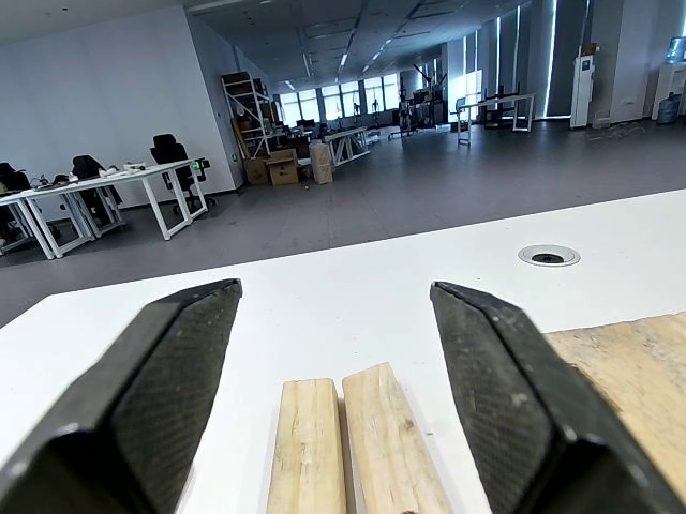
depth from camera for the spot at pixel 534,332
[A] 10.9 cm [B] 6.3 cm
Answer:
B
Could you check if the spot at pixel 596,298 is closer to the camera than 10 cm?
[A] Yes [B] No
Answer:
B
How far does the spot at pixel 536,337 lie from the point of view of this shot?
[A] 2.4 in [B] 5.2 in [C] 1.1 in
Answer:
A
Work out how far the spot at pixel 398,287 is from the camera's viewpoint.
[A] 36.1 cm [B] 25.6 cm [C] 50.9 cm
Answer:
A
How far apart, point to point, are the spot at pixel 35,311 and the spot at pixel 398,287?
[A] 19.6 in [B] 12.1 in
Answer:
A
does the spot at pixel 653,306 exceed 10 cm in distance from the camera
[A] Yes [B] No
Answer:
A
